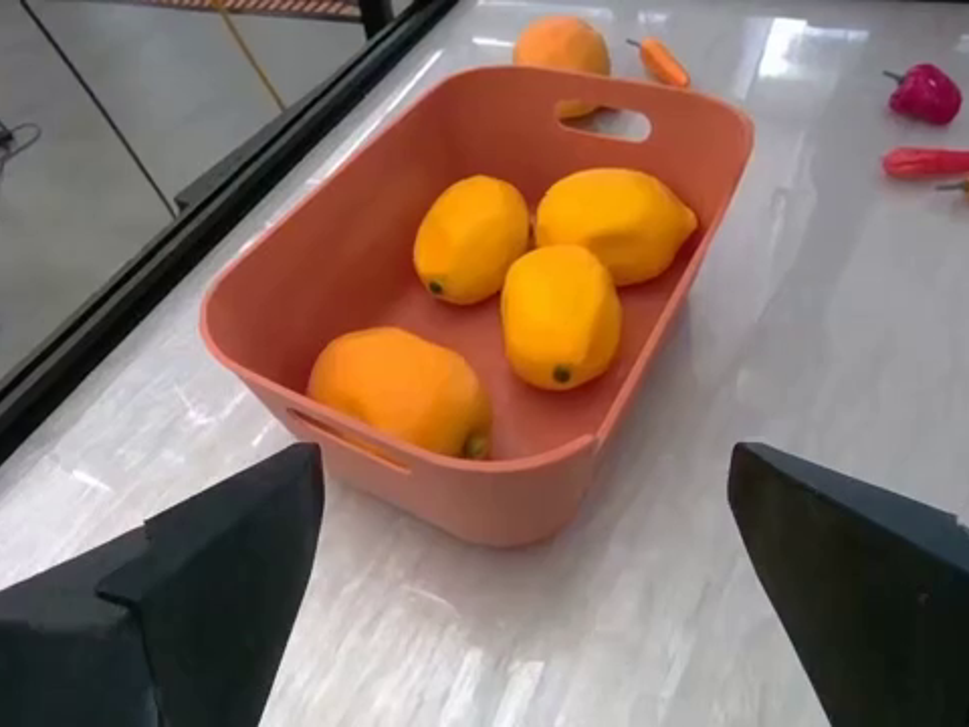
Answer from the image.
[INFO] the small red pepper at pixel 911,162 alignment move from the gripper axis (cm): right 21.8 / up 4.2
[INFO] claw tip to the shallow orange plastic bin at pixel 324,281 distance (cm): 18.6
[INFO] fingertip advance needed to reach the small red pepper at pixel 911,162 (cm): 25.7
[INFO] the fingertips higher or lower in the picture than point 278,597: higher
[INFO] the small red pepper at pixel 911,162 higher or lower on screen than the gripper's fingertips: higher
